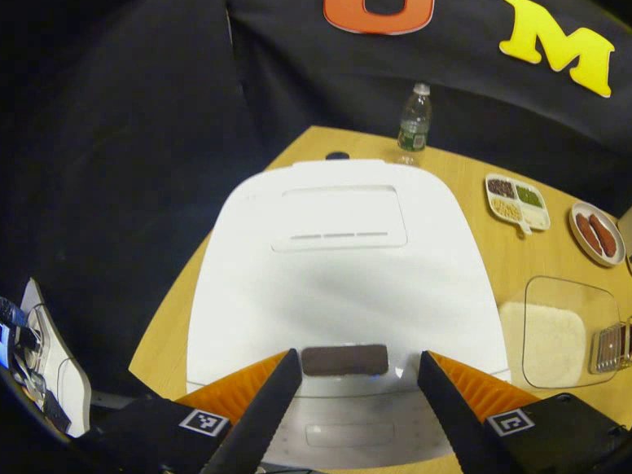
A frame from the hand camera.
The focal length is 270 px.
Operator: Determine whether the white rice cooker seen at (343, 281) is positioned at a distance of less than 7.3 cm from the camera. (yes/no)
Robot: No.
Operator: Of point (530, 150) and point (332, 444), which has the smaller depth?
Robot: Point (332, 444).
Operator: How much farther from the camera is point (281, 174) than point (459, 411)? (Unit: cm)
Robot: 16.9 cm.
Operator: I need to know which is nearer the camera, point (143, 228) or point (509, 331).
Robot: Point (509, 331).
Operator: Would you say point (442, 208) lies more than 46 cm from where the camera is? (yes/no)
Robot: No.
Operator: how far point (281, 174) from point (459, 411)
(Unit: cm)
Robot: 23.9 cm.
